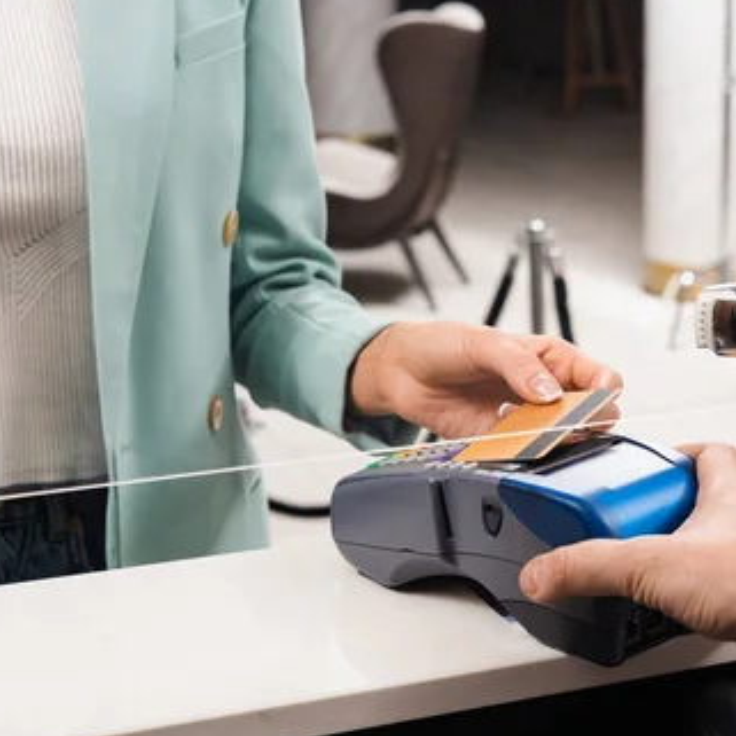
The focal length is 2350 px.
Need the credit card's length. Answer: 0.083 meters
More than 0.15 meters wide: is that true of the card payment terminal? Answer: no
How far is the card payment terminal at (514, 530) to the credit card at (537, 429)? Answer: 0.062 meters
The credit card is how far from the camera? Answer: 1.117 meters
